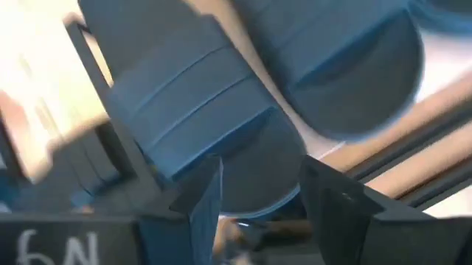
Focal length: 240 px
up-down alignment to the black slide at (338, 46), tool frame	up: 53 millimeters
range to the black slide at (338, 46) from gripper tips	88 millimeters
